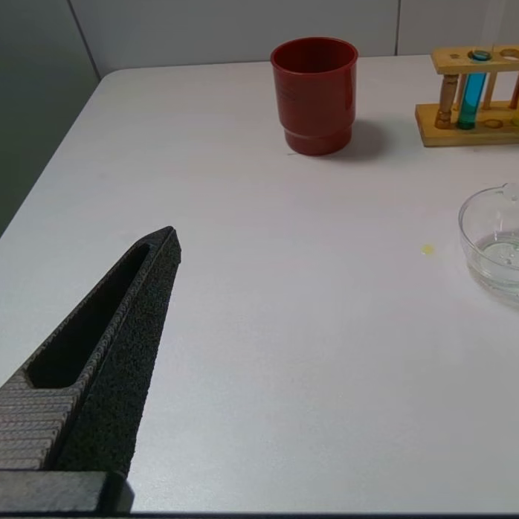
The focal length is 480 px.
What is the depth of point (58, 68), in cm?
64.9
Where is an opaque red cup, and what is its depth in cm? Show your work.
Pixel: (316, 60)
Endpoints: (314, 37), (314, 155)
Size in pixels = 155 − 37 = 118 px
Actual size ≈ 11.5 cm
Distance from the camera = focal length × actual size / size in pixels = 480 × 11.5 / 118 = 46.8 cm
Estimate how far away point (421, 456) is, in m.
0.279
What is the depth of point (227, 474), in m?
0.277
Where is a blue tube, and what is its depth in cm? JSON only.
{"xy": [477, 79], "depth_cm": 44.9}
